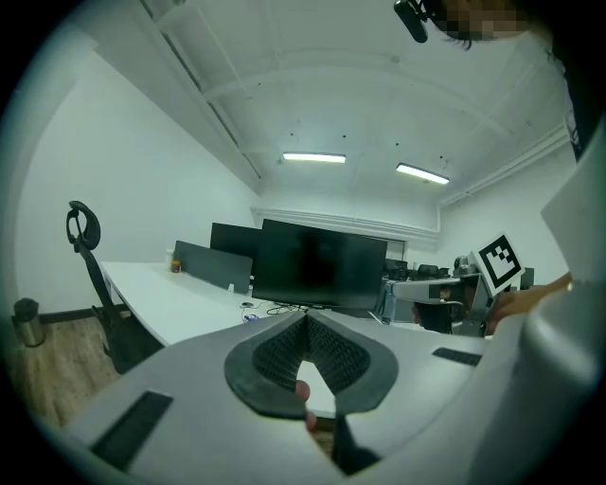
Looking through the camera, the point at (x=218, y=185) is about 2.4m away.
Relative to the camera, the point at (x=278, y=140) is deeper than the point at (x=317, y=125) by 0.5m.
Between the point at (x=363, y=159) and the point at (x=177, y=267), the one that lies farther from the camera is the point at (x=363, y=159).
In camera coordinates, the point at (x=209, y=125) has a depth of 1.9m.
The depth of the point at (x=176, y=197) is 1.6m.
